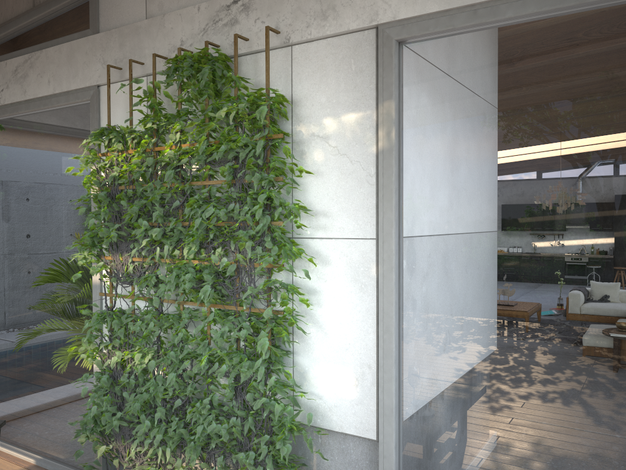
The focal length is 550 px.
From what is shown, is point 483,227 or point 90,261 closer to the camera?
point 483,227

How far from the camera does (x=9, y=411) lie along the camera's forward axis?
4.29m

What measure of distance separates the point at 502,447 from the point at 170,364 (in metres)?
1.78

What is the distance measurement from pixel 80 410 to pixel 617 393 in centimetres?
330

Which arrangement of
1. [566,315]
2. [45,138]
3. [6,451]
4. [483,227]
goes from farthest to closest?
[6,451] → [45,138] → [483,227] → [566,315]

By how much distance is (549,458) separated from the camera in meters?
2.19

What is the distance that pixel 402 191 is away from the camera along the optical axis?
2.50 meters

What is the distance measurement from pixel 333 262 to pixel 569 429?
121cm

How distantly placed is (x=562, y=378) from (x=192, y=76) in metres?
2.29

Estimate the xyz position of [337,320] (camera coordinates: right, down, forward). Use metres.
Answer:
(0.12, 0.41, 2.67)

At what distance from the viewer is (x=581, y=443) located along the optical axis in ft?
6.98

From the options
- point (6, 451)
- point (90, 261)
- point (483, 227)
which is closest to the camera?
point (483, 227)

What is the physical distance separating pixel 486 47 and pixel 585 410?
1.49m

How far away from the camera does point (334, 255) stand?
2672mm

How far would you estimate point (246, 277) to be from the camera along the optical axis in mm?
2781

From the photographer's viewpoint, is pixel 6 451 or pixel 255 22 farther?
pixel 6 451

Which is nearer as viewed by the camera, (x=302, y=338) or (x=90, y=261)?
(x=302, y=338)

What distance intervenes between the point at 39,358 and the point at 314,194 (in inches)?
104

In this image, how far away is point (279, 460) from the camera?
2.70 meters

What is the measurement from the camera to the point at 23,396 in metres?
4.18

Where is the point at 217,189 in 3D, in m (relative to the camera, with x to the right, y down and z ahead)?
(-0.51, -0.24, 2.95)

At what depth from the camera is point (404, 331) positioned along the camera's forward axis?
2.51 metres

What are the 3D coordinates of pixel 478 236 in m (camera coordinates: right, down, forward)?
(0.69, 0.01, 2.32)
